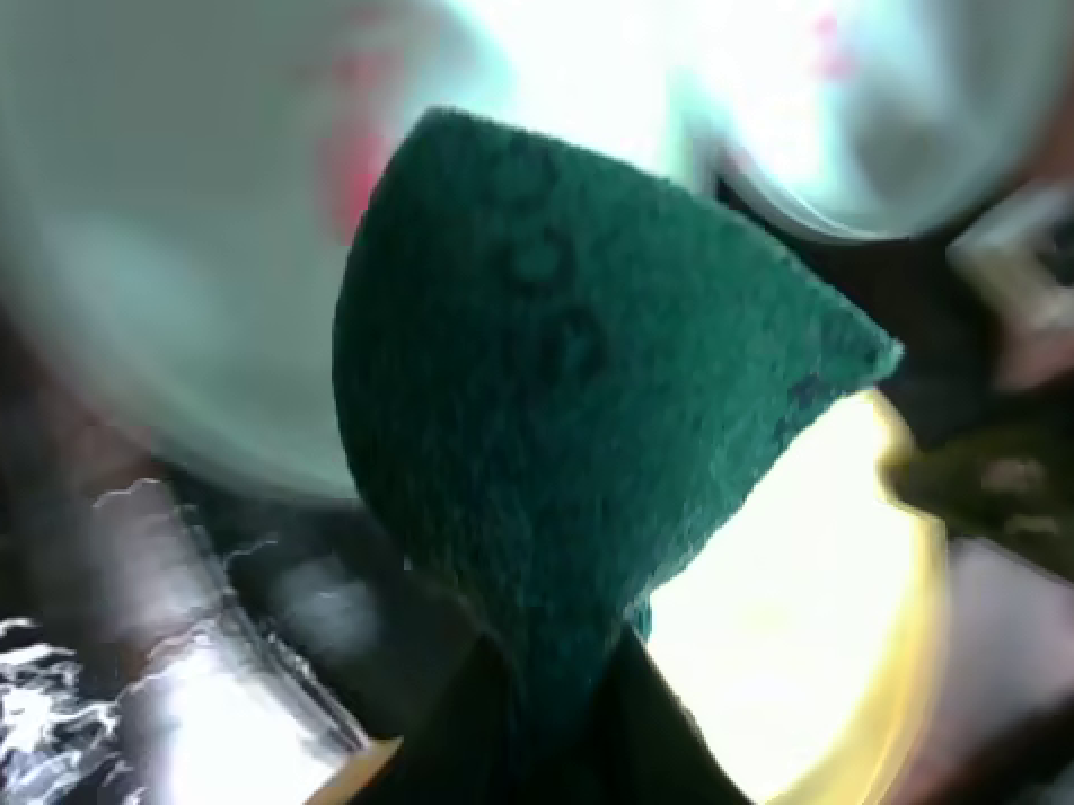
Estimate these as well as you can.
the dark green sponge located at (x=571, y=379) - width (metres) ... 0.055
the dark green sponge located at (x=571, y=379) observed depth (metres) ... 0.078
